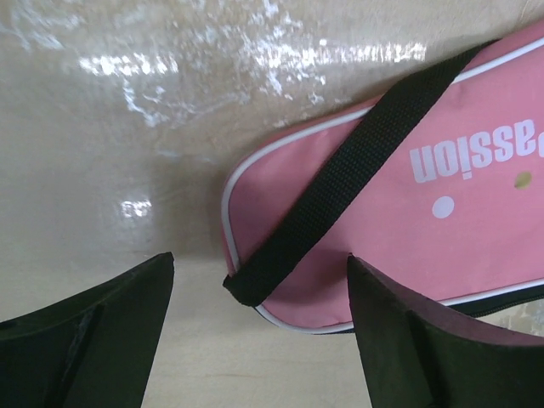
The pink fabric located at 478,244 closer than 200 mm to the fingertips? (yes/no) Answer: yes
